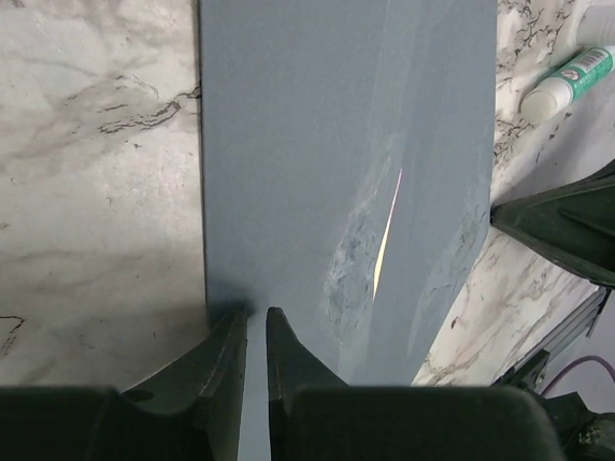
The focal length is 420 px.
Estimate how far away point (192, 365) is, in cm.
9.2
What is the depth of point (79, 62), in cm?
9.0
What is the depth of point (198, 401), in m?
0.07
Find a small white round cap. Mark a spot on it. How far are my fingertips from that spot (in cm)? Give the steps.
Where the fingertips would meet: pixel (255, 316), depth ≈ 14.9 cm
Small white round cap: pixel (552, 96), depth ≈ 21.5 cm
Ahead = object depth - fingertip depth = 21.5 - 14.9 = 6.6 cm
Right of the fingertips ≈ 15.0 cm
Down from the fingertips ≈ -10.5 cm
Straight-line distance = √(ahead² + right² + down²) = √(6.6² + 15.0² + (-10.5)²) = 19.5 cm
